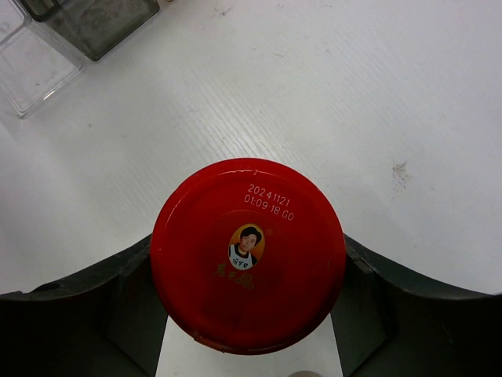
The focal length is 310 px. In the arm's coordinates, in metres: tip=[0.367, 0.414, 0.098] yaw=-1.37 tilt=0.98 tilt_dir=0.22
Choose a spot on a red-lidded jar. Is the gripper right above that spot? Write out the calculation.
Red-lidded jar: pixel (248, 255)
Spot straight below the gripper: (248, 230)
Gap right in the image ≈ 0.003 m
Gap up in the image ≈ -0.007 m
Image right, in the arm's axes = (cos(yaw), sin(yaw)) = (cos(-1.37), sin(-1.37)) = (0.199, -0.980)
Image up, in the arm's axes = (-sin(yaw), cos(yaw)) = (0.980, 0.199)
Move = gap right * image right + gap up * image up = 0.003 * (0.199, -0.980) + (-0.007) * (0.980, 0.199) = (-0.006, -0.004) m
New position = tip + move = (0.367, 0.414) + (-0.006, -0.004) = (0.361, 0.410) m
Distance to move = sqrt((-0.006)^2 + (-0.004)^2) = 0.007 m
Lined up (within 0.02 m)? 0.007 < 0.02, so yes
